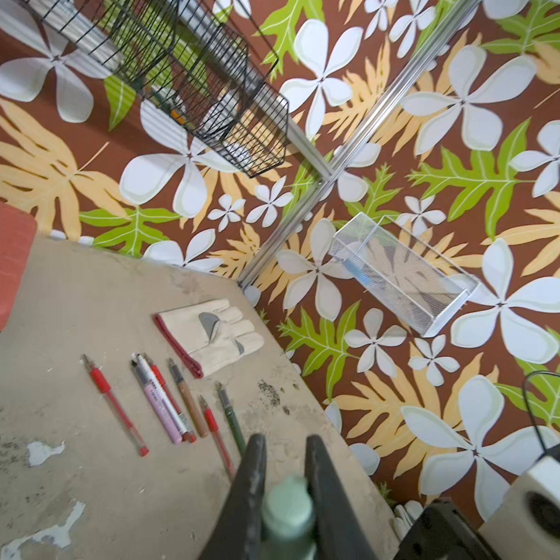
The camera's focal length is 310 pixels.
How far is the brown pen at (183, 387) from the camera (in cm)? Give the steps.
True span ≈ 12.5 cm
Edges: (169, 358), (206, 436)
Apparent span = sqrt((206 - 169)^2 + (436 - 358)^2) = 86 px
Distance from the camera = focal length * true span / apparent span = 310 * 12.5 / 86 = 45.1 cm
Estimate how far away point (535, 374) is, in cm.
58.1
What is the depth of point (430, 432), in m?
0.662
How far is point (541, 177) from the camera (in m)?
0.624
